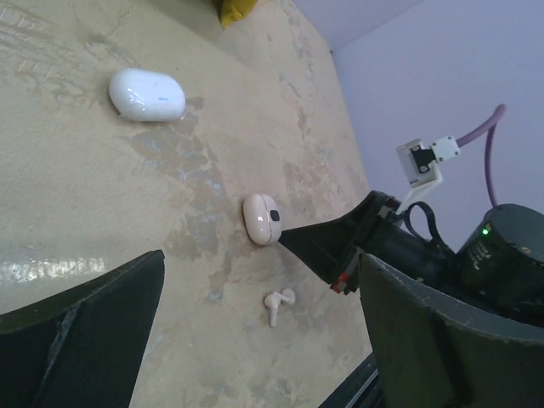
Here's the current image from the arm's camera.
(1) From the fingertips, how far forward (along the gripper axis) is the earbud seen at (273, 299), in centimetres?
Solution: 6.8 cm
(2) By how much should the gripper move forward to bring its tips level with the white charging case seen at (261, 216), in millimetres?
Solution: 133 mm
